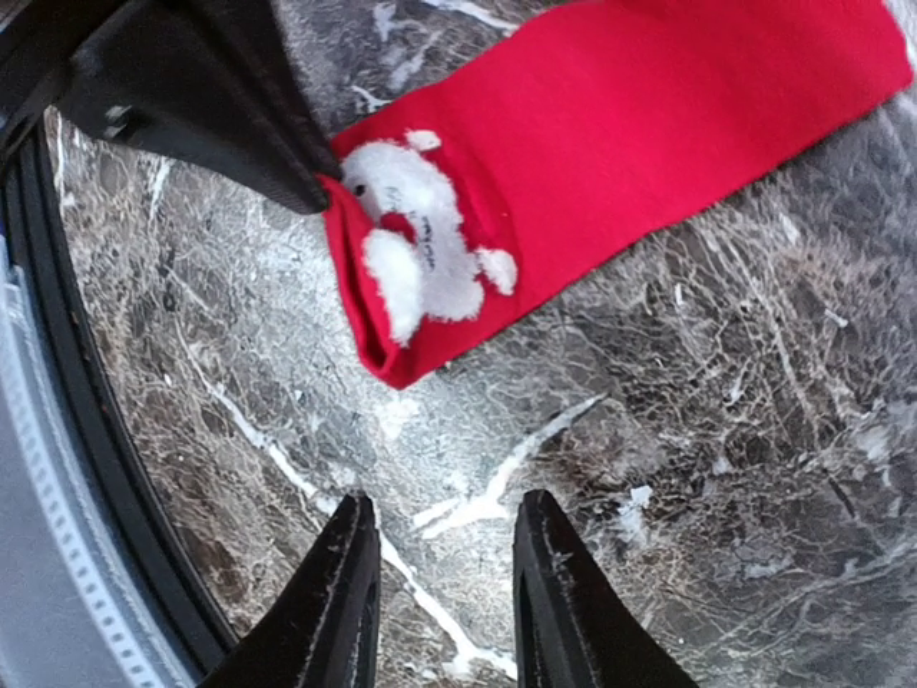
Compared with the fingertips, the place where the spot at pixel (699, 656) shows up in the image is lower.
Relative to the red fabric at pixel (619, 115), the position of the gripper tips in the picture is lower.
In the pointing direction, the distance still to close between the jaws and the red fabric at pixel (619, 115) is 91 millimetres.
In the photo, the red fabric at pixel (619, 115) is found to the right of the gripper.
